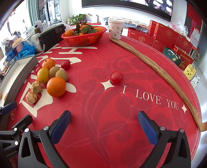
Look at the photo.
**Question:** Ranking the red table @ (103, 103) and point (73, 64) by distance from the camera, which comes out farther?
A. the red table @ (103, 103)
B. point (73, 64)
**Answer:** B

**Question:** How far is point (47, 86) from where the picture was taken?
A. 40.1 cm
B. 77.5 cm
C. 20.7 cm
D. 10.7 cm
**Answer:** D

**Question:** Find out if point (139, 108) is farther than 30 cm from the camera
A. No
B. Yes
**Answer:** A

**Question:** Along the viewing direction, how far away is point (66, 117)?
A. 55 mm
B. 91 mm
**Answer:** B

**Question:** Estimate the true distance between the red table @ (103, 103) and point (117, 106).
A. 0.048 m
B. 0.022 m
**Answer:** B

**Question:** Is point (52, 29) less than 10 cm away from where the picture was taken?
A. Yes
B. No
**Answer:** B

